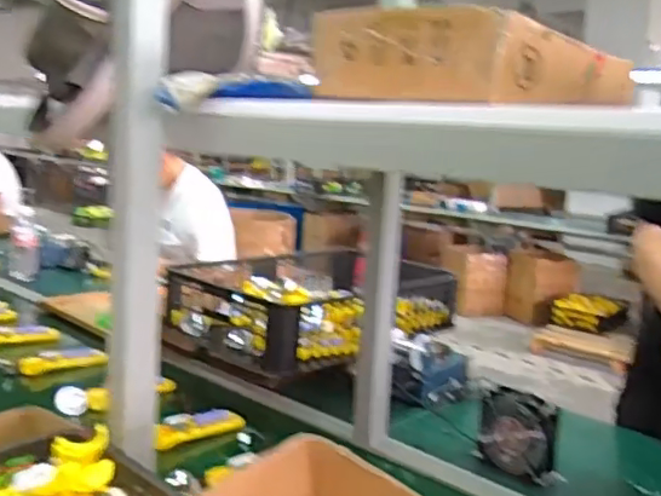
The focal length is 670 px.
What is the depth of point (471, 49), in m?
0.66
